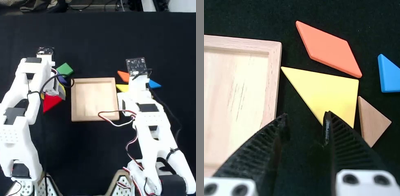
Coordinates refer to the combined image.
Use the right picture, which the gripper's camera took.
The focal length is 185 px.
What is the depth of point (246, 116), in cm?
16.1
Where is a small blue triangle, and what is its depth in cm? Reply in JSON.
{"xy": [396, 75], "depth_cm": 16.3}
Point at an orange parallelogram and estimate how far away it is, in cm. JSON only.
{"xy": [328, 48], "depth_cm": 16.7}
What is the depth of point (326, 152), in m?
0.161
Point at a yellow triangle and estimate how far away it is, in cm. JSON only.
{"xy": [329, 96], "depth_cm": 16.0}
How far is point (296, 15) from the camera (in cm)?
17.6
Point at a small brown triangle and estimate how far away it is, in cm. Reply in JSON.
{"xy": [371, 120], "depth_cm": 15.8}
